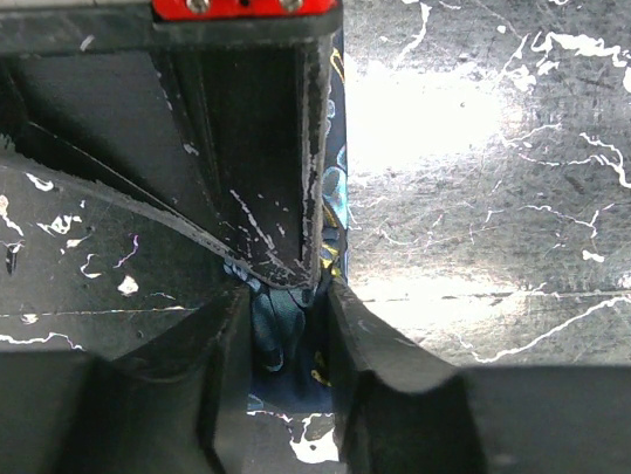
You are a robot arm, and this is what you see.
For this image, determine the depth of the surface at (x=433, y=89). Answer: 153 millimetres.
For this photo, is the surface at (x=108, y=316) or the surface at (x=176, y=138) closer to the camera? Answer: The surface at (x=176, y=138).
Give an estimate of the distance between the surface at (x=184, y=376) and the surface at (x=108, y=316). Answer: 106 millimetres.
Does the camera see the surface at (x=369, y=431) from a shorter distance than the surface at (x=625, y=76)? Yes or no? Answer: Yes.
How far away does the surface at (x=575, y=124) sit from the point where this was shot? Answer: 159 millimetres.
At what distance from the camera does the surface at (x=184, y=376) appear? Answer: 65 millimetres.
